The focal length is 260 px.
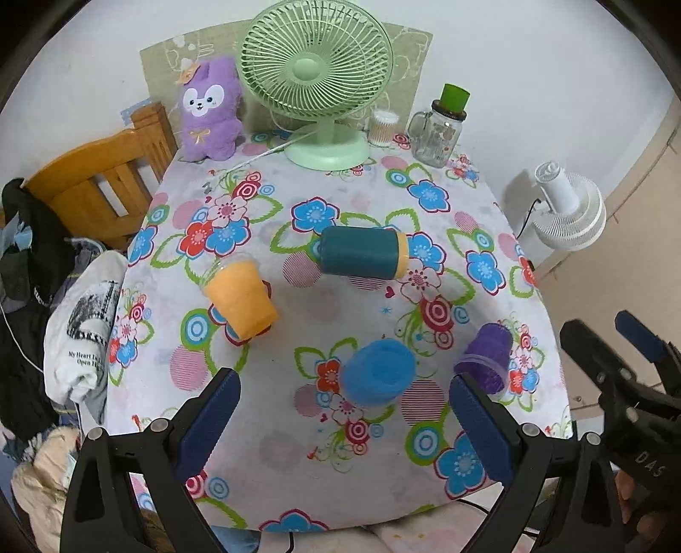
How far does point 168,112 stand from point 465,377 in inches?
27.57

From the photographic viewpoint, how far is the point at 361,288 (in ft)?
1.145

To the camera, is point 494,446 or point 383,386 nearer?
point 494,446

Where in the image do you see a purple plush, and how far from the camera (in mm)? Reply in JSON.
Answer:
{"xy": [210, 111], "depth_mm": 352}

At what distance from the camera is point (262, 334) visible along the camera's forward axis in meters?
0.309

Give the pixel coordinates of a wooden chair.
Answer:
(97, 179)

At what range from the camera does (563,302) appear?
1.051 m

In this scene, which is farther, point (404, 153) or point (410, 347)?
point (404, 153)

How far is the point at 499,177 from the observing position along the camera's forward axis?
2.260 ft

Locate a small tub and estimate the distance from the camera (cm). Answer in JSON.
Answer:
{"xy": [383, 127], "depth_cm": 46.3}

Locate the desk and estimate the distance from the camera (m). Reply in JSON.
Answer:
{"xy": [371, 490], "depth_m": 0.239}

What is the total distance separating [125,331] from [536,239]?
5.058ft

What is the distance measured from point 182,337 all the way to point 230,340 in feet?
0.235

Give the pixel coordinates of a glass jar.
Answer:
(439, 132)

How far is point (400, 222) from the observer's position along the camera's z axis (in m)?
0.410

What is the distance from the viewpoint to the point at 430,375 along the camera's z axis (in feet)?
1.004

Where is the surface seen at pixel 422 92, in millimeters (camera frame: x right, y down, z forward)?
(184, -471, 446)

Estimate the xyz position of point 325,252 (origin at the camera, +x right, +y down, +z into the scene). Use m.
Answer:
(-0.021, -0.053, 0.314)

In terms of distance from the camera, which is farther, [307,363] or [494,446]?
[307,363]

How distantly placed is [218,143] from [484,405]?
559mm

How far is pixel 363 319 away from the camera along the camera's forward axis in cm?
33.1

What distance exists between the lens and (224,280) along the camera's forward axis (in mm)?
263

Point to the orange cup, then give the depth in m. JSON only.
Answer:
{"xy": [239, 298], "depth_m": 0.266}
